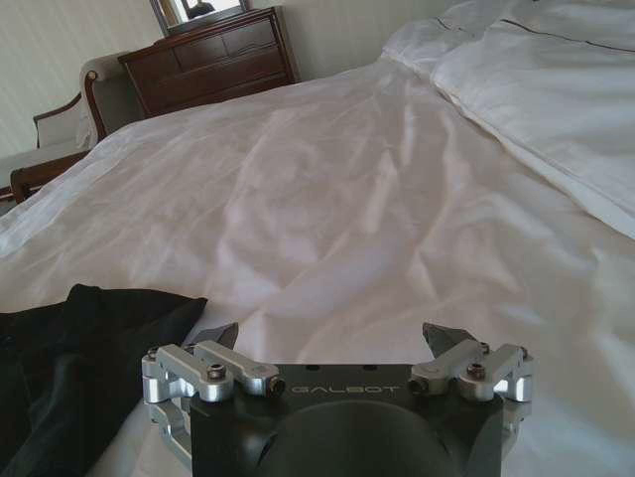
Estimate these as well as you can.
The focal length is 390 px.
Operator: Range to the point at 429,43, in cm?
Robot: Around 102.8 cm.
Operator: Ranking the point at 150,309 and the point at 170,69 by distance from the camera, which comes out farther?
Robot: The point at 170,69.
Operator: From where the camera stands, is the point at 157,58 or the point at 503,191 closer?
Robot: The point at 503,191.
